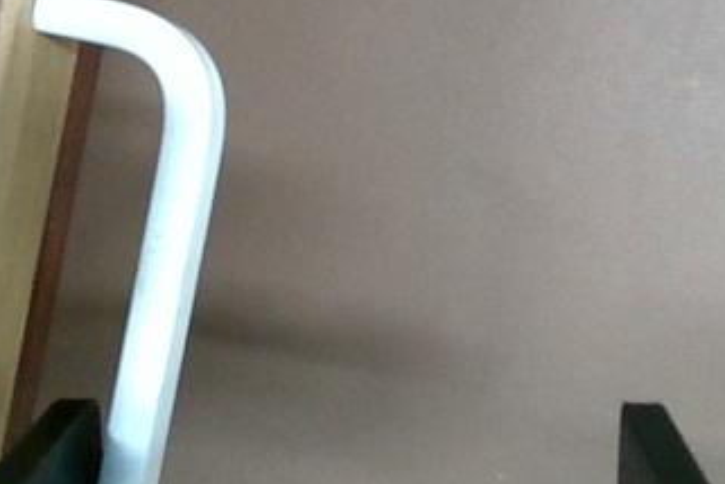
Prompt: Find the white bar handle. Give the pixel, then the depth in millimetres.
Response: (156, 313), 140 millimeters

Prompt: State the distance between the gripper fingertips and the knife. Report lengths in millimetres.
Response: No knife in view, so I can't say.

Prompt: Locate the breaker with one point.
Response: No breaker in view, so I can't say.

